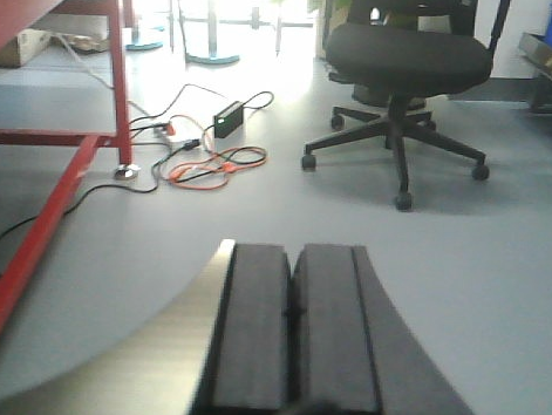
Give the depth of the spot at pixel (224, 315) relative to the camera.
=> 9.7cm
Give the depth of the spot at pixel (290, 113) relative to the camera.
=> 234.8cm
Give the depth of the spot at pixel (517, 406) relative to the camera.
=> 118.5cm
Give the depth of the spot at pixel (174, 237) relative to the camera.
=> 158.5cm
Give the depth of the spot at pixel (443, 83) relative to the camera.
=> 157.7cm
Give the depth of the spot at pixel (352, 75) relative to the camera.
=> 167.5cm
